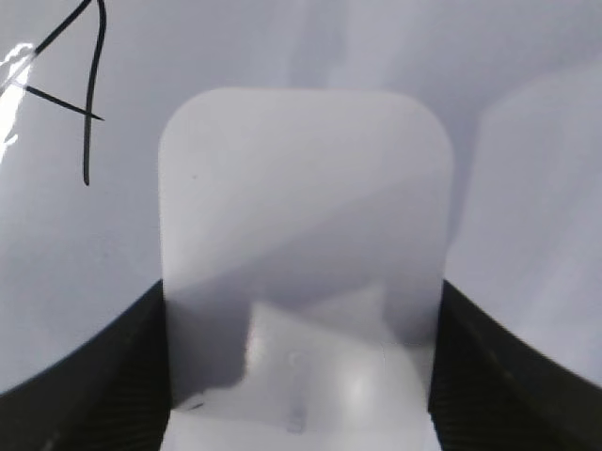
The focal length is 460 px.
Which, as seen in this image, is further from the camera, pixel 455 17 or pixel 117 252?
pixel 117 252

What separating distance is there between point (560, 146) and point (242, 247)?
162 millimetres

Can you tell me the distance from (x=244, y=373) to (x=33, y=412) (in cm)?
4.7

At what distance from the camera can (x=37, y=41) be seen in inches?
7.72

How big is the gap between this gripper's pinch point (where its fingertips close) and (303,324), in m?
0.020

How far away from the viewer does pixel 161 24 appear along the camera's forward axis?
0.194m

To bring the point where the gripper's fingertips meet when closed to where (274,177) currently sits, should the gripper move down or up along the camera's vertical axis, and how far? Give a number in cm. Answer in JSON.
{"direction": "up", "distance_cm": 3.2}

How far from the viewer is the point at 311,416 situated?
0.349 ft

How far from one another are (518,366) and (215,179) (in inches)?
2.56

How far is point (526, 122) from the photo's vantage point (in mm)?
196

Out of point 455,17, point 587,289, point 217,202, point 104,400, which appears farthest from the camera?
point 587,289

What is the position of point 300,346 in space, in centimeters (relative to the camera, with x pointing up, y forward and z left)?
(-3.1, 10.2, 0.1)

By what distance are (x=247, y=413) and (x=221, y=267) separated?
3.6 cm

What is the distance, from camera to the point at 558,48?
189 millimetres

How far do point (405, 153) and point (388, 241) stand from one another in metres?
0.019

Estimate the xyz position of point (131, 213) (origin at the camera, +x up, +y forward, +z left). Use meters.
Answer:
(-0.002, 0.212, 0.079)

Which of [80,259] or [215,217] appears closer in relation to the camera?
[215,217]

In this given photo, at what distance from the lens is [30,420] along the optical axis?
62mm

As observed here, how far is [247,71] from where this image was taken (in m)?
0.197

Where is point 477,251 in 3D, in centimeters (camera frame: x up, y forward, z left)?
(-1.9, 21.0, -7.9)

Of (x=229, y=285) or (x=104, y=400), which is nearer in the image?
(x=104, y=400)

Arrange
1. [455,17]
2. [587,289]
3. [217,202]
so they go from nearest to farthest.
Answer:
1. [217,202]
2. [455,17]
3. [587,289]

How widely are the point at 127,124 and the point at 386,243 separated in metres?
0.148

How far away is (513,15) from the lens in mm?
187

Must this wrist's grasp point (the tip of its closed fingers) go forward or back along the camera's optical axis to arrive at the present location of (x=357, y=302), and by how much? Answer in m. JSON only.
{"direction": "back", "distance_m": 0.022}

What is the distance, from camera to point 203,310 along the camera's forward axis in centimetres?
10.1

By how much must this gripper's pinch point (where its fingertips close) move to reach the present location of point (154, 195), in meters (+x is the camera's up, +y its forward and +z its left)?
(0.031, 0.088, 0.066)
